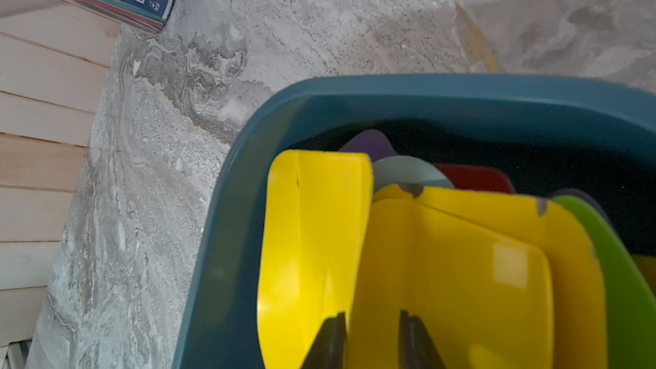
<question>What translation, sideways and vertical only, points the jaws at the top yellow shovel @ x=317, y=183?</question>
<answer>0.019 meters left, 0.027 meters up.</answer>
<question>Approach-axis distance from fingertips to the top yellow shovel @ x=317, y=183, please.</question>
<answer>Approx. 0.028 meters.</answer>
